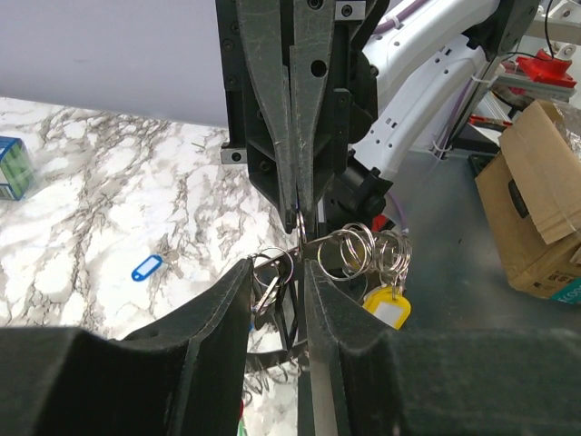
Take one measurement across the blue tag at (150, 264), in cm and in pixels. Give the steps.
True size: about 4.8 cm
Opposite edges: (133, 279), (160, 256)
Size in pixels = sqrt((160 - 133)^2 + (279 - 256)^2) = 35 px
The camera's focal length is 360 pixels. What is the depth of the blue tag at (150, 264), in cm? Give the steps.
Distance = focal length * true size / size in pixels = 360 * 4.8 / 35 = 49.4 cm
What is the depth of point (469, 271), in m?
0.603
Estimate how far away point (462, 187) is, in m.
0.755
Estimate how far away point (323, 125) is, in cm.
19.2
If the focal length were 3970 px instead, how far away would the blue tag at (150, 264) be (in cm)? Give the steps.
Distance = focal length * true size / size in pixels = 3970 * 4.8 / 35 = 544.5 cm
